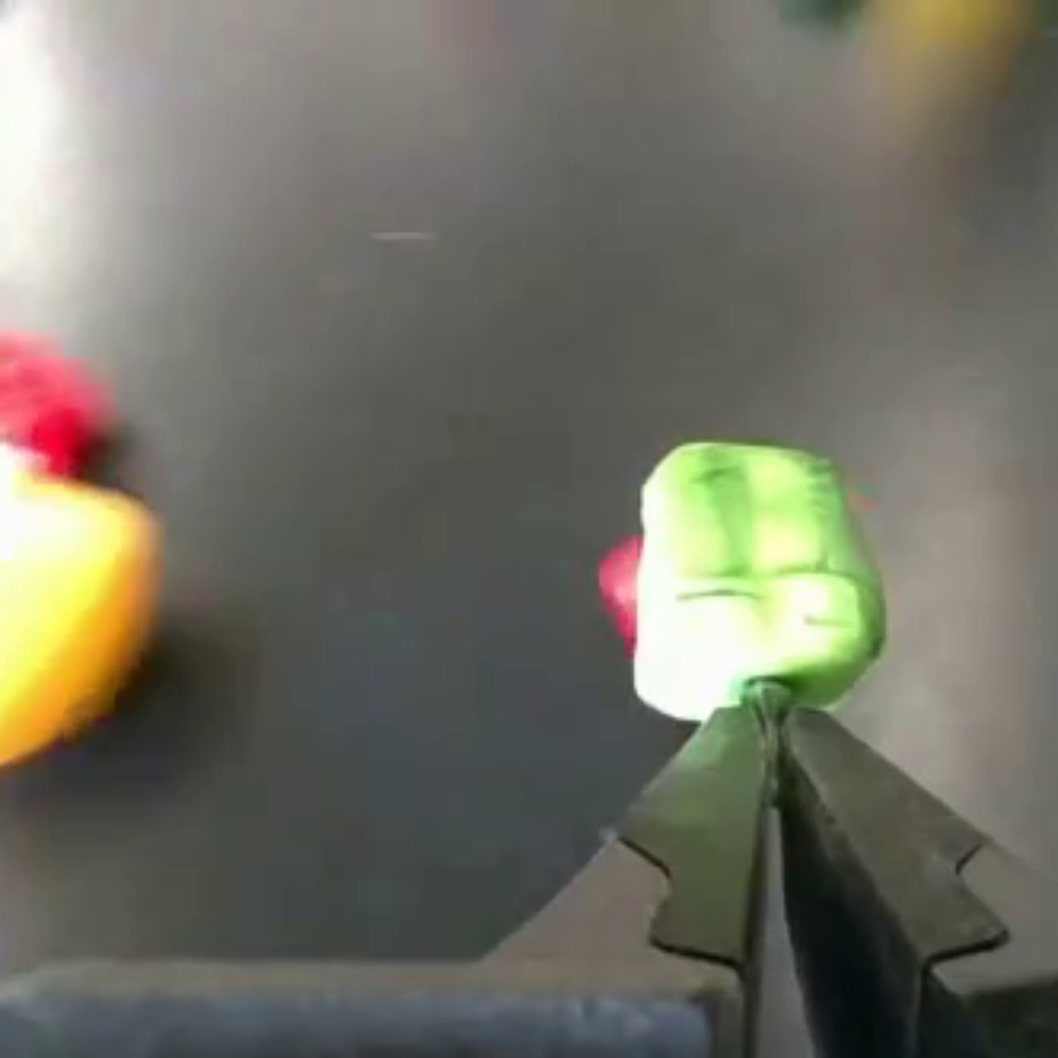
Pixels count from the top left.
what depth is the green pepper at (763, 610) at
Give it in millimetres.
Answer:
Somewhere near 111 millimetres.
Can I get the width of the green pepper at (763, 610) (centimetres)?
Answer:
It's about 2.7 centimetres across.
